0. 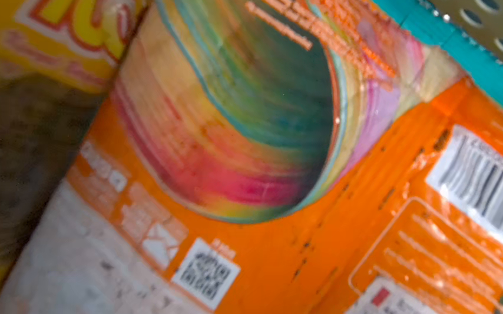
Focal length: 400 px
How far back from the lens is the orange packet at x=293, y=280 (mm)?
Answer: 99 millimetres
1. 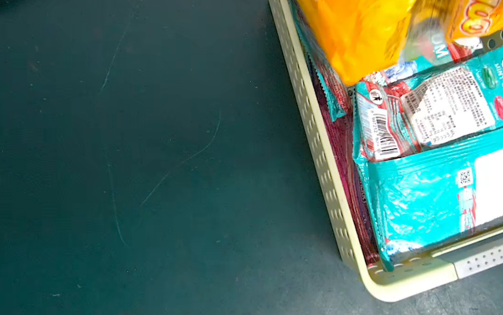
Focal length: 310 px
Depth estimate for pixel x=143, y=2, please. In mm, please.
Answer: 325 millimetres
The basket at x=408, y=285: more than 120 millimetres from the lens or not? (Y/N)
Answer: Y
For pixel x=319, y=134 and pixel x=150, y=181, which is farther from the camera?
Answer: pixel x=150, y=181
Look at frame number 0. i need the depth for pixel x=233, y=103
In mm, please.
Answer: 98 millimetres
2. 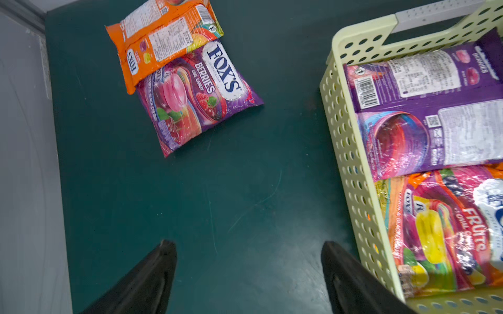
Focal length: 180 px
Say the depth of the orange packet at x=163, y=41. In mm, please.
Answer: 255 millimetres
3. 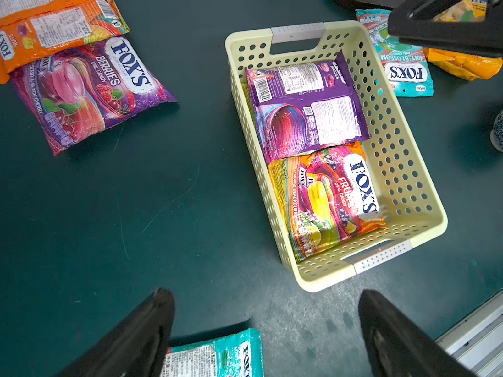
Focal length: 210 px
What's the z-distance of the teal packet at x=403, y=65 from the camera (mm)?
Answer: 358 millimetres
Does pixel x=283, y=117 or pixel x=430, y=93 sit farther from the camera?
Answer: pixel x=430, y=93
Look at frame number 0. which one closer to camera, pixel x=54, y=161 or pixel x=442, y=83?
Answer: pixel x=442, y=83
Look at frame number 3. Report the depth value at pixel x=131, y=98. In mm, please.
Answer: 282 millimetres
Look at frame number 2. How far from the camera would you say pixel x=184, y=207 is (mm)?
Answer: 254 millimetres
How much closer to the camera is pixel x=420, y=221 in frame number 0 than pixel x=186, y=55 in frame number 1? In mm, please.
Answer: 226 millimetres
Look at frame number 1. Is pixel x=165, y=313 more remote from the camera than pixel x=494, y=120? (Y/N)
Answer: Y
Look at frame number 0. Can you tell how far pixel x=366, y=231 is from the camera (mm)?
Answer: 93 millimetres
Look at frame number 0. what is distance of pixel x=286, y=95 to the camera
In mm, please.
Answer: 94 millimetres
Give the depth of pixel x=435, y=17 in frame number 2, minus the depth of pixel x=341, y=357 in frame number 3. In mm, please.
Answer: -107 millimetres
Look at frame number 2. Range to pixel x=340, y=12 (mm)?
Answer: 258 millimetres
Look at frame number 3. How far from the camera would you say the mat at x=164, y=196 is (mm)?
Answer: 291 millimetres
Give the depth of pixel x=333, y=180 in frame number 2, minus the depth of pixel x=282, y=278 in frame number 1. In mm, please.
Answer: -41 millimetres
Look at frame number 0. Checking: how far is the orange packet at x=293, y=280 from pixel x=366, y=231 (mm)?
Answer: 22 millimetres
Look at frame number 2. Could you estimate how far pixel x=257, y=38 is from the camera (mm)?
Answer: 270 millimetres
